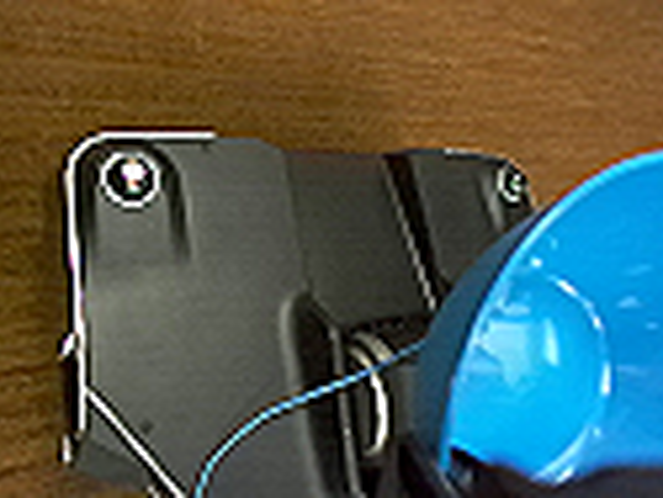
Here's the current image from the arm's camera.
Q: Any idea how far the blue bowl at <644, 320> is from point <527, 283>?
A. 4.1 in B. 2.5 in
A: B. 2.5 in
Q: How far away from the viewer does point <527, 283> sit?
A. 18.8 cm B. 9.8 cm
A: A. 18.8 cm
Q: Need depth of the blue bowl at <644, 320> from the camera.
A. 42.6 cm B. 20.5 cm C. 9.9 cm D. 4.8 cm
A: B. 20.5 cm
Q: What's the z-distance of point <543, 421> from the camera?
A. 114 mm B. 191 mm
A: B. 191 mm
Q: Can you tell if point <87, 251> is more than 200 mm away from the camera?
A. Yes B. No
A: A. Yes
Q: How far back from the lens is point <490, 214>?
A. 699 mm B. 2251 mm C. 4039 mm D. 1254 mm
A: A. 699 mm
